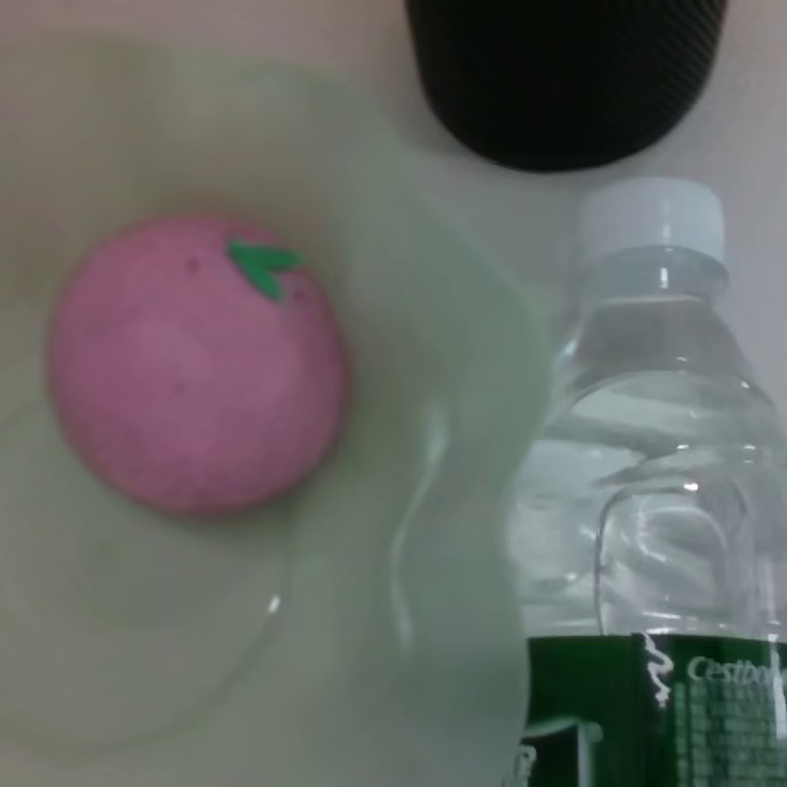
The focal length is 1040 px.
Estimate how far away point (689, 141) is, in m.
0.272
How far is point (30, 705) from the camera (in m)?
0.247
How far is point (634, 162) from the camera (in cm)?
27.2
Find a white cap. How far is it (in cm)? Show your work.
Position in the image: (638, 213)
Opposite edges: (581, 222), (723, 220)
Size in the image = √((723 - 581)² + (222 - 220)²) = 142 px
Actual size ≈ 3.0 cm
Distance from the camera = focal length · actual size / size in the image = 1040 · 3.0 / 142 = 22.0 cm
